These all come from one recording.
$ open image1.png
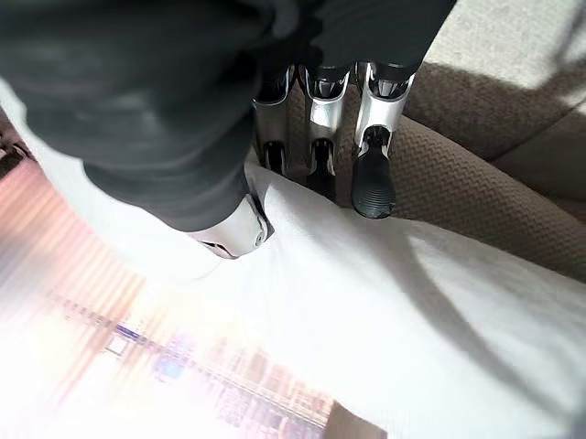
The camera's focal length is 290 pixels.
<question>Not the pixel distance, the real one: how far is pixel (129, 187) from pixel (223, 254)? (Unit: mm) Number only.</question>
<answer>34</answer>
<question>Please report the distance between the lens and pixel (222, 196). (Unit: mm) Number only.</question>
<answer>73</answer>
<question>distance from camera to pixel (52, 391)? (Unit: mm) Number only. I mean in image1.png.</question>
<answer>786</answer>
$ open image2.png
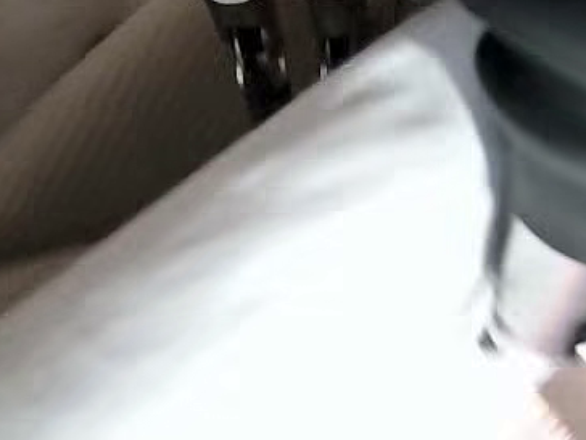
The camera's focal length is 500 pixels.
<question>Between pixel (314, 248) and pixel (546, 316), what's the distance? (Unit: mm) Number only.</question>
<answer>54</answer>
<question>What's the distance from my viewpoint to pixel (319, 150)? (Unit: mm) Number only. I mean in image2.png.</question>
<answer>97</answer>
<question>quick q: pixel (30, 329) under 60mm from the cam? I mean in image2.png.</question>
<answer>no</answer>
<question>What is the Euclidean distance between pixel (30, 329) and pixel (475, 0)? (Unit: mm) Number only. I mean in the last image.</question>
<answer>99</answer>
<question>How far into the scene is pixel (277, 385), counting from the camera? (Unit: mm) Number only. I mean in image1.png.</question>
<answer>921</answer>
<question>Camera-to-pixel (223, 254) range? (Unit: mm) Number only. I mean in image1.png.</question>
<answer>89</answer>
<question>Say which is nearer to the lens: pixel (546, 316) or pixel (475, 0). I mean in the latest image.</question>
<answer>pixel (475, 0)</answer>
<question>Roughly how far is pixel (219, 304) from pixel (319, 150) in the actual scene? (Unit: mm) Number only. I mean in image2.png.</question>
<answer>34</answer>
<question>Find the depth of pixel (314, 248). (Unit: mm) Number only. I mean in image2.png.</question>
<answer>97</answer>
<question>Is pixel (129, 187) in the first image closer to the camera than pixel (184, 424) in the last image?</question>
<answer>yes</answer>
